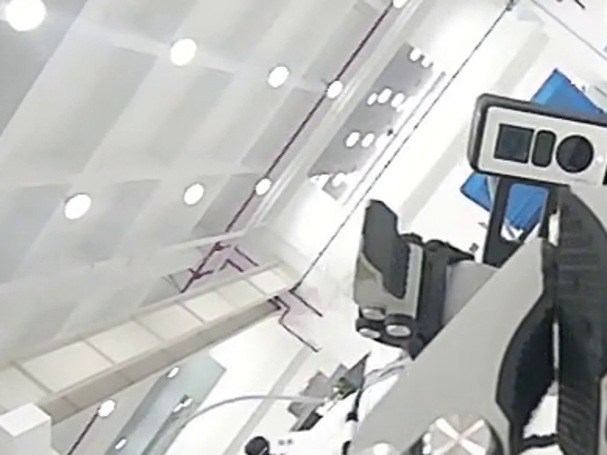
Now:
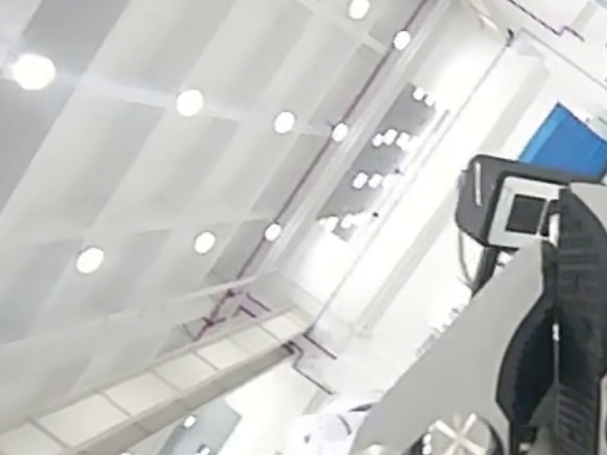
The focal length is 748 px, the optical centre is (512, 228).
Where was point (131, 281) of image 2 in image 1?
[119, 229]
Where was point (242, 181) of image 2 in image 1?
[233, 134]
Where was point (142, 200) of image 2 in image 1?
[133, 148]
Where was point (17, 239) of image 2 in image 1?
[5, 182]
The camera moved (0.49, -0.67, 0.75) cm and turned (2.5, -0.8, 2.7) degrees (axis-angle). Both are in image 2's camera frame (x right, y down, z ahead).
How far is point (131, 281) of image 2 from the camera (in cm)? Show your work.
Same point in image 1: (119, 229)
Lens distortion: too large to triangulate
Depth by eye ≈ 584.7 cm
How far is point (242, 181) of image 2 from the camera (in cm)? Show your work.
Same point in image 1: (233, 134)
Lens distortion: small
Without the rotation = (233, 134) rotated by (-2.5, 0.8, -2.7) degrees = (243, 180)
Shift in x = 243 − 242 = 1 px, too small to triangulate
Depth by eye ≈ 632.9 cm
